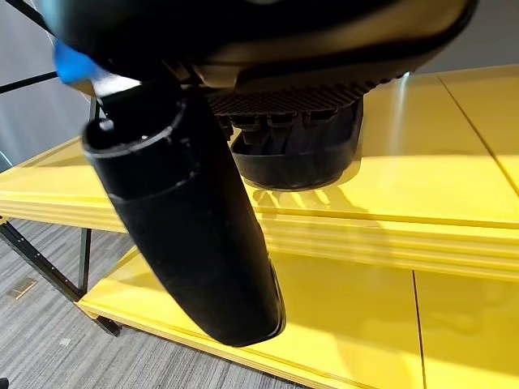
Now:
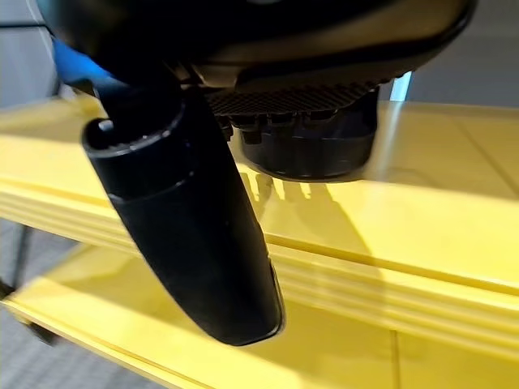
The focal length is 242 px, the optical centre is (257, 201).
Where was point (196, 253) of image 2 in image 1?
on the gripper
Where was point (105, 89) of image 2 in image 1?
on the gripper
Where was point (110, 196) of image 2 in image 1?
on the gripper
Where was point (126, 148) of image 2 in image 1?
on the gripper
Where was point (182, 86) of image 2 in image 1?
on the gripper
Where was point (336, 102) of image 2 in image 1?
on the gripper
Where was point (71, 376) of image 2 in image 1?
[137, 359]
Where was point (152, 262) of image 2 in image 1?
on the gripper
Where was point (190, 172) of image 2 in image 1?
on the gripper
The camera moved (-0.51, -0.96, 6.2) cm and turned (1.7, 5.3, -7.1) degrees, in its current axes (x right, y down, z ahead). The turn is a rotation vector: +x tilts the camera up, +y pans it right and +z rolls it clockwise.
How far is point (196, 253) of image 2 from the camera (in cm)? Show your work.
Match in image 1: it moves with the camera, so can't triangulate
Depth by eye ≈ 7.0 cm
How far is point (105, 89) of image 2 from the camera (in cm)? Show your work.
Match in image 1: it moves with the camera, so can't triangulate
Depth by eye ≈ 5.6 cm
